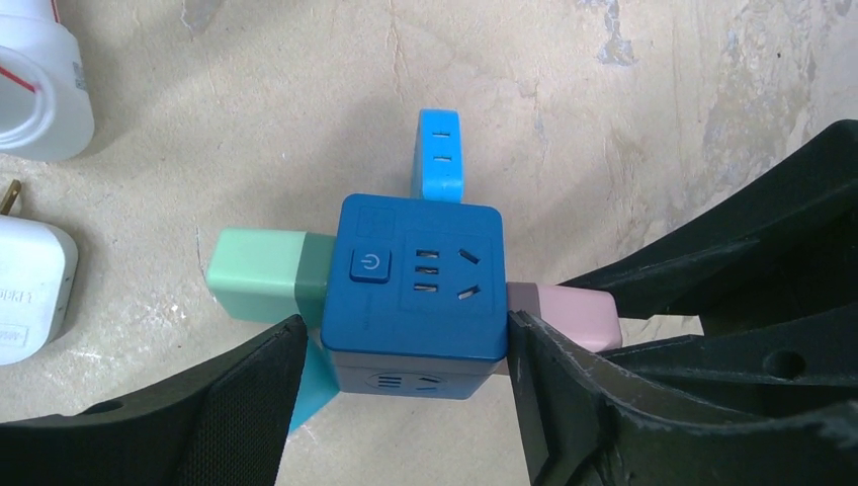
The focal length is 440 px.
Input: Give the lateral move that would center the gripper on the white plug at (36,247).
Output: left by 14.6cm
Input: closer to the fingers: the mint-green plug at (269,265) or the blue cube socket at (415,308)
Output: the blue cube socket
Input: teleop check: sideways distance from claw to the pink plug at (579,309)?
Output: right by 6.1cm
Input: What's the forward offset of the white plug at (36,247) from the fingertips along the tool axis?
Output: about 3.0cm
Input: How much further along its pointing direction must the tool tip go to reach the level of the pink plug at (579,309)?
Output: about 0.9cm
